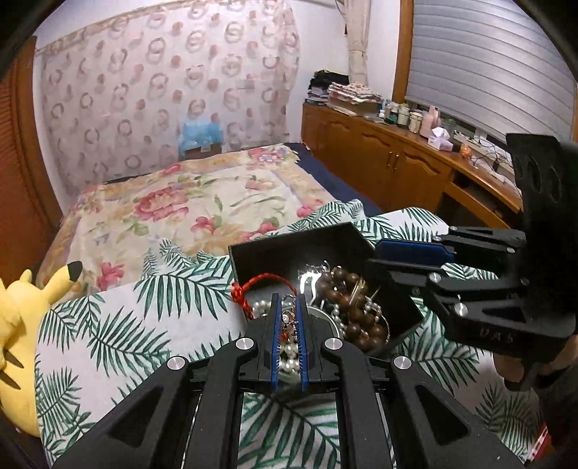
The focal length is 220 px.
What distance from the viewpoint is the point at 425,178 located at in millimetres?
1048

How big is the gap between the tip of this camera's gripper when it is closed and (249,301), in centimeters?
9.4

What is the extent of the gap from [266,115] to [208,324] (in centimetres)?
197.8

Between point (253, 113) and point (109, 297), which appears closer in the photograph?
point (109, 297)

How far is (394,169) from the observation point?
122.5cm

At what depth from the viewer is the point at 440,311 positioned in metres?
0.09

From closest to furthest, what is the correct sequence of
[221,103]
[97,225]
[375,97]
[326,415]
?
[326,415] < [97,225] < [375,97] < [221,103]

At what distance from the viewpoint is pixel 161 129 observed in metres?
1.41

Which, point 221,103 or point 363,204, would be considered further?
point 221,103

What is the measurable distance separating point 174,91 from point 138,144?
519 millimetres

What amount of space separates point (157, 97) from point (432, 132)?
77.00 inches

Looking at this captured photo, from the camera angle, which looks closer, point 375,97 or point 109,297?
point 109,297

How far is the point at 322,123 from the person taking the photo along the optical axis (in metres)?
1.71

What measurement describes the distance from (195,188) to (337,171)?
48.18 inches

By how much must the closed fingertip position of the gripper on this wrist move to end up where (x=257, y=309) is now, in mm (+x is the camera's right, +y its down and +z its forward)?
(-27, 20, 54)

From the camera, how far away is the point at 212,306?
0.684 ft

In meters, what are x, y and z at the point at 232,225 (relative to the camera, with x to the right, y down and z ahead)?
(-0.194, -0.070, 0.746)

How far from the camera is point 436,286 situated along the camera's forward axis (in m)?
0.10

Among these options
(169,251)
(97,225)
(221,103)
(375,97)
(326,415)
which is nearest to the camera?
(326,415)

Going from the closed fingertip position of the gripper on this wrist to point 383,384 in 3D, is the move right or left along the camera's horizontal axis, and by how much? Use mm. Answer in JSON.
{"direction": "right", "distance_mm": 35}

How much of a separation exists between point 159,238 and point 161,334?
597 millimetres

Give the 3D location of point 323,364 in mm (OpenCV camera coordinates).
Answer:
(13, 44, 73)

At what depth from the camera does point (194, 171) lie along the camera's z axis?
1.06 m

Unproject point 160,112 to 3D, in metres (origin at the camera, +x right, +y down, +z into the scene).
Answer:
(-1.020, -1.067, 1.318)

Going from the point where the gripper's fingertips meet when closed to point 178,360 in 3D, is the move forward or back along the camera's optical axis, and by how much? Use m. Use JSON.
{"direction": "back", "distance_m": 0.064}

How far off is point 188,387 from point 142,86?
196.8cm

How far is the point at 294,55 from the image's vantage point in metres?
1.43
